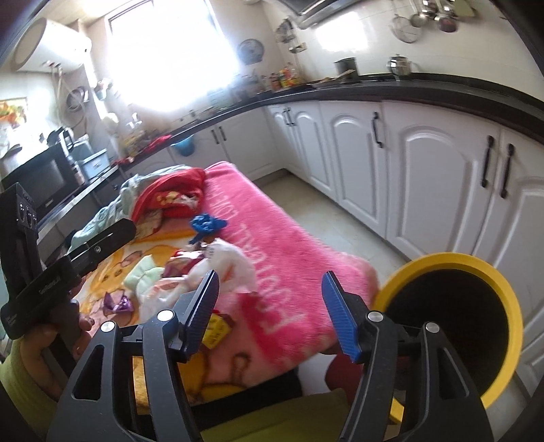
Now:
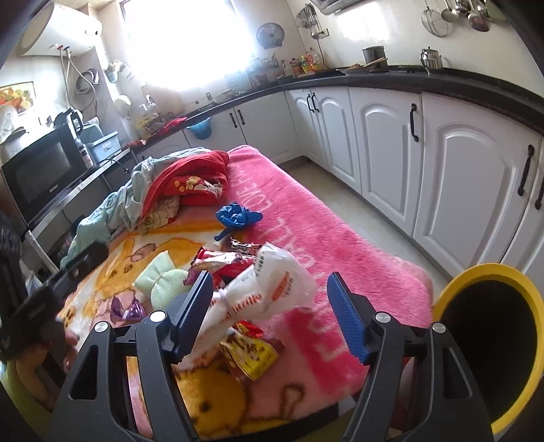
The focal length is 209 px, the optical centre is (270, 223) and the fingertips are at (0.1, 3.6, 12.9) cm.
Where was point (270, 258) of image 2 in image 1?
[219, 249]
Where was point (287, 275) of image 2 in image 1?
[232, 263]
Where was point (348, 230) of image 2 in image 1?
[297, 230]
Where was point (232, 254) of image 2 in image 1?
[197, 252]
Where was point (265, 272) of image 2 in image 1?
[215, 261]
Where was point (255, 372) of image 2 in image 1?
[211, 342]
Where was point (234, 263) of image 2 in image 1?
[198, 258]
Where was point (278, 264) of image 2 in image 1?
[225, 254]
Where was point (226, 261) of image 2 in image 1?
[192, 257]
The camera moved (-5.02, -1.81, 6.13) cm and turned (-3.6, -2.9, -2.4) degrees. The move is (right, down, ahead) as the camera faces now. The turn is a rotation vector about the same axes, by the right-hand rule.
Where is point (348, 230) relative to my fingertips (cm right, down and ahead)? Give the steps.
In image 1: (297, 230)
Lens distortion: too large to triangulate
Estimated depth ~ 28.9 cm
Right of the camera ~ 11.3 cm
Down from the camera ~ 1.0 cm
From the fingertips = (right, down, depth) - fingertips = (11.3, 1.0, 28.9) - (0.1, 3.6, 12.9) = (11.2, -2.6, 16.0) cm
Between the fingers? no
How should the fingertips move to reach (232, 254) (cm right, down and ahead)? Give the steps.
In image 1: (197, 252)
Lens distortion: too large to triangulate
Estimated depth ~ 25.3 cm
Right of the camera ~ -4.8 cm
Down from the camera ~ 3.9 cm
From the fingertips = (right, down, depth) - fingertips = (-4.8, 3.9, 25.3) - (0.1, 3.6, 12.9) = (-4.9, 0.3, 12.4) cm
Between the fingers? no
